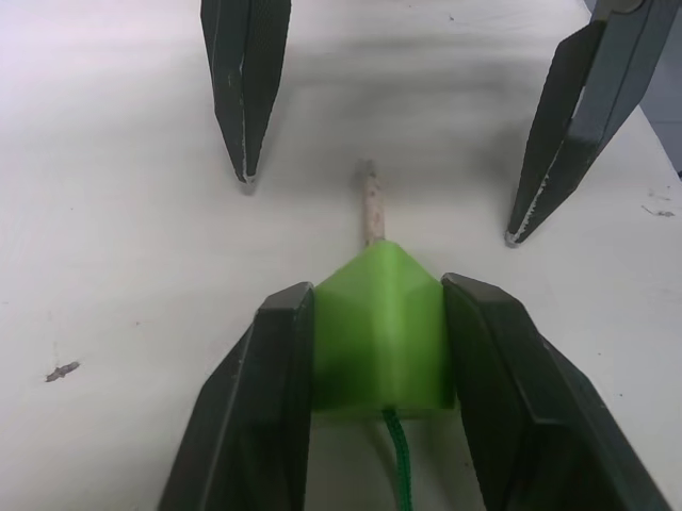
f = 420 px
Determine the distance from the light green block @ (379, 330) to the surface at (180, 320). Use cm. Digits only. 5.4
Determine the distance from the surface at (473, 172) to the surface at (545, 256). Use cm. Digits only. 3.3
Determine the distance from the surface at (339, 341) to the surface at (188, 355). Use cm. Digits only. 4.1
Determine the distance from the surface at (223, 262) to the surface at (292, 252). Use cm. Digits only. 1.9
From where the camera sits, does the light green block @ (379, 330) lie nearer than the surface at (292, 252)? yes
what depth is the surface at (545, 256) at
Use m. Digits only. 0.113
